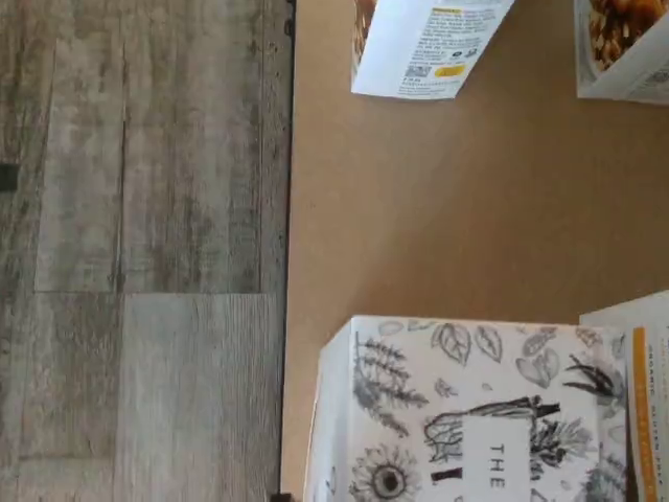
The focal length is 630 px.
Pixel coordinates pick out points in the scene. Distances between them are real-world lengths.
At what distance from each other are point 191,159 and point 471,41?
0.653ft

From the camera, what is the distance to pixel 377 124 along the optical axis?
34.2 cm

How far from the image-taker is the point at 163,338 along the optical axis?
1.259 ft

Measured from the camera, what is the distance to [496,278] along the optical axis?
0.333 m

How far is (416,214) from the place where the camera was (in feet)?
1.099

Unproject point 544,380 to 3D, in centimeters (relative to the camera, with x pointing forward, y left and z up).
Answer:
(14.0, -4.4, -2.6)

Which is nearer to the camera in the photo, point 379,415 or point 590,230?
point 379,415

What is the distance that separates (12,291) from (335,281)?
20.2cm

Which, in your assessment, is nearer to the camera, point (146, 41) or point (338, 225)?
point (338, 225)

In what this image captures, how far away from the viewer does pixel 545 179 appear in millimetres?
345

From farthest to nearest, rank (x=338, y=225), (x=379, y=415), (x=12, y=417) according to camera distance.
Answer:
(x=12, y=417) → (x=338, y=225) → (x=379, y=415)

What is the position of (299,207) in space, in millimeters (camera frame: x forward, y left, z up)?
(332, 23, 29)

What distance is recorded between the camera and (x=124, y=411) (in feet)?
1.226

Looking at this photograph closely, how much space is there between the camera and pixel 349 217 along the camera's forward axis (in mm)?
332

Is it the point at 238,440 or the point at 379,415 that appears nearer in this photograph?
the point at 379,415

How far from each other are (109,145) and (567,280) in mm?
288

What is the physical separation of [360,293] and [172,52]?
0.217m

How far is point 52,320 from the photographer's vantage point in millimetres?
379

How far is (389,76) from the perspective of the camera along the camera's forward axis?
1.049ft

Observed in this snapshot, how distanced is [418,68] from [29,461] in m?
0.306

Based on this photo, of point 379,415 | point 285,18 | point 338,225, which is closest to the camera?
point 379,415

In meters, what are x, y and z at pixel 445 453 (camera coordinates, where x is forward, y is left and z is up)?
(0.135, -0.022, -0.041)

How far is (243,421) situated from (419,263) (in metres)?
0.147
